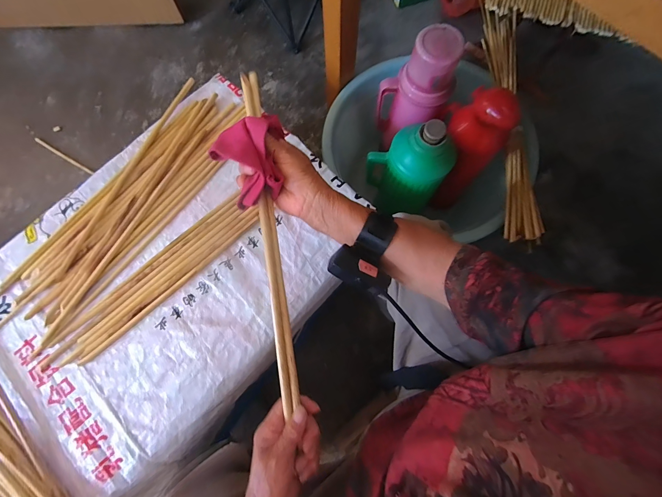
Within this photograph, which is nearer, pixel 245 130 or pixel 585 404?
pixel 585 404

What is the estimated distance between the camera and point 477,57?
92.9 cm

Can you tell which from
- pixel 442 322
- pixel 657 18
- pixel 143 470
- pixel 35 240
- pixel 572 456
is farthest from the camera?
pixel 35 240

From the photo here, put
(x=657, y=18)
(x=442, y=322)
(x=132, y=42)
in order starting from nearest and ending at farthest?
(x=657, y=18) < (x=442, y=322) < (x=132, y=42)

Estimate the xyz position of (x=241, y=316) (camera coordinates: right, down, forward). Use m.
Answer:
(-0.148, 0.113, 0.506)

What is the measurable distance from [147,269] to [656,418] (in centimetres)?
59.8

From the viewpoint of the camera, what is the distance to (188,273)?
0.52 m

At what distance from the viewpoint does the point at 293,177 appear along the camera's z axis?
34.8cm

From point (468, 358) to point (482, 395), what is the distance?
0.15 meters

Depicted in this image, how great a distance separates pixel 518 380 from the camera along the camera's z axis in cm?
22.4

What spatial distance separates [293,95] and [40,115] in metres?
0.76

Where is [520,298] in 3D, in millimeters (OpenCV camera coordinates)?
(159, 42, 258)

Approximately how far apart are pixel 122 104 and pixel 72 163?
22.7 cm

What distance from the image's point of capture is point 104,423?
472 mm

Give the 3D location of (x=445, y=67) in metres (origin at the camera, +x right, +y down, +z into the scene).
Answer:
(0.205, -0.324, 0.550)

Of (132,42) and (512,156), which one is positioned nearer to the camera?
(512,156)

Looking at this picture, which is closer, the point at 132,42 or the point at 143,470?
the point at 143,470

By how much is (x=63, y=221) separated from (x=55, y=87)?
705mm

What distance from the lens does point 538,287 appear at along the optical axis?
0.26 m

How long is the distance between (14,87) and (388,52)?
116.0 cm

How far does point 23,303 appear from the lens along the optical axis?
1.698ft

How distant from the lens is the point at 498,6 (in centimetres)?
63.1

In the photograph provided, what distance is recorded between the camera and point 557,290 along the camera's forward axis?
244 mm
